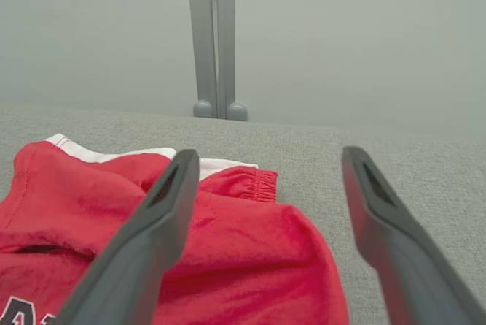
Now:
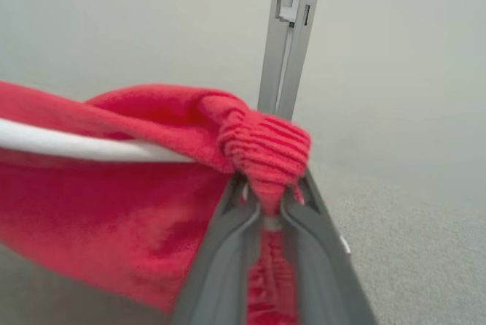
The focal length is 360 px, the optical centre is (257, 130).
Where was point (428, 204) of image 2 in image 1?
[380, 143]
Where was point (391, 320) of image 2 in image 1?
[352, 274]
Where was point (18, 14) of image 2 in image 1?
out of view
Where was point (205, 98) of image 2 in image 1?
moved
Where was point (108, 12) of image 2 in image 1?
[9, 2]
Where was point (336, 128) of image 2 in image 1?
[282, 84]
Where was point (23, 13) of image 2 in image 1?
out of view
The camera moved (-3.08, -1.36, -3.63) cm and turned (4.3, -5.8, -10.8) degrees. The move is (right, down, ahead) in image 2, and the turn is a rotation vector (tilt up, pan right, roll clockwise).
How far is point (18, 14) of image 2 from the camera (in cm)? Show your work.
Same point in image 1: out of view, so can't triangulate
Depth ≈ 82.1 cm
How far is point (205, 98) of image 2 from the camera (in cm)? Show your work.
Same point in image 1: it moved, so can't triangulate
Depth ≈ 10.8 cm
